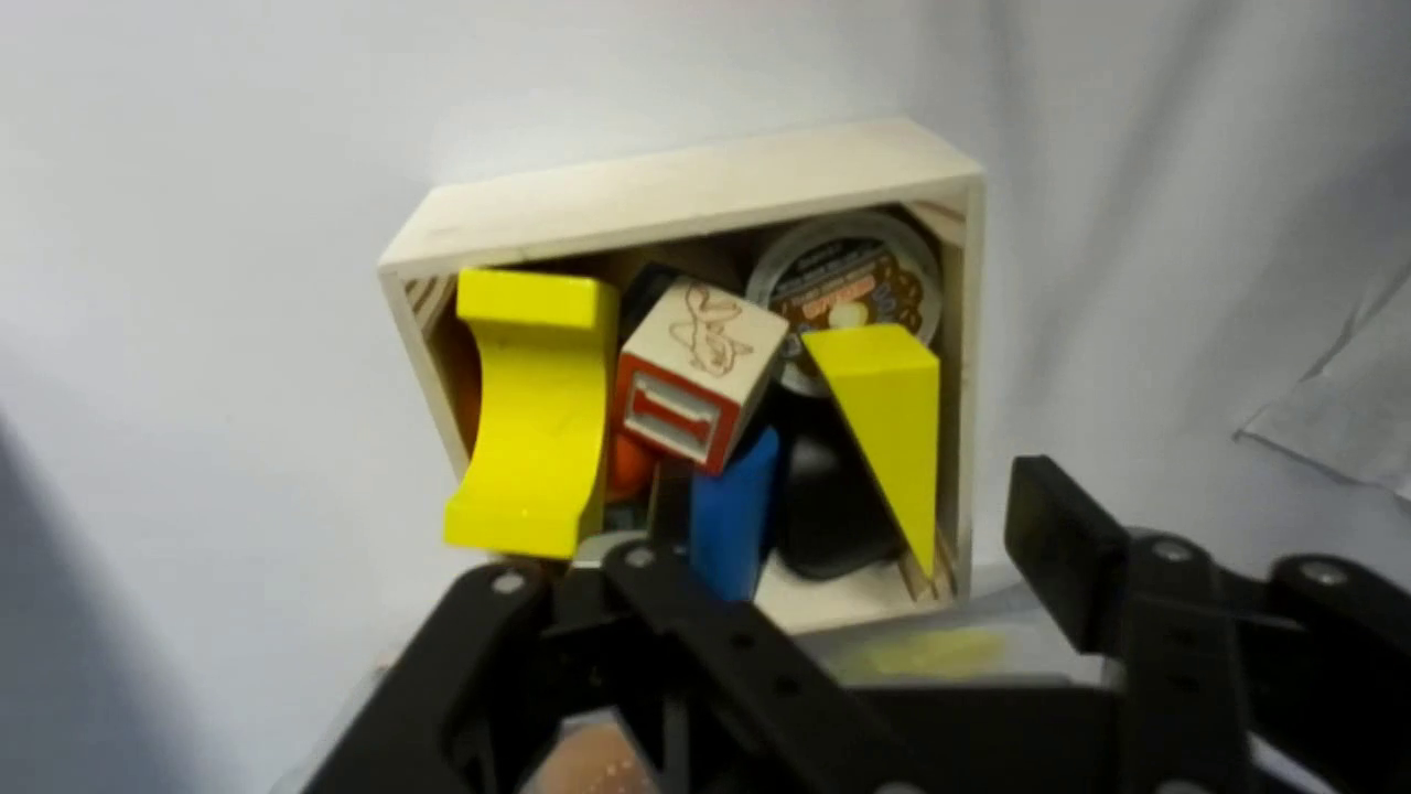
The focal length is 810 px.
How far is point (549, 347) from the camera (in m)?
0.18
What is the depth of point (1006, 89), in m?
0.22
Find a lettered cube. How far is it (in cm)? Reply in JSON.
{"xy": [695, 371], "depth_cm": 17.6}
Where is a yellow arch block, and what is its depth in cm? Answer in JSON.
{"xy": [536, 407], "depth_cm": 18.4}
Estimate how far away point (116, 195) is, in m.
0.22
